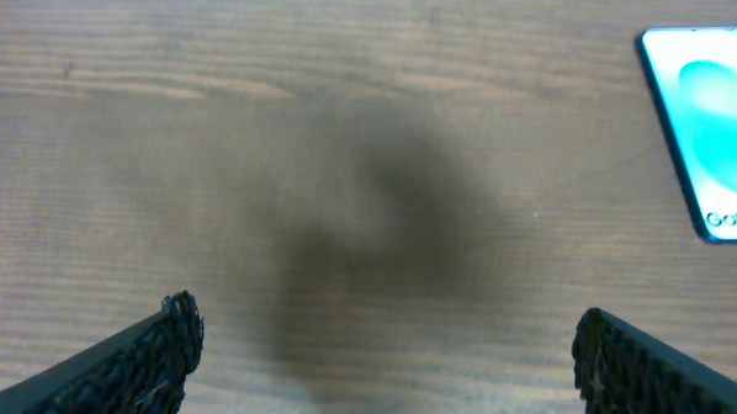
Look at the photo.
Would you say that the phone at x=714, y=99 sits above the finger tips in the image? Yes.
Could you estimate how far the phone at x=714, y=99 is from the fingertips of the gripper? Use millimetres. 294 mm.
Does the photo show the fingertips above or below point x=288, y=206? Below.
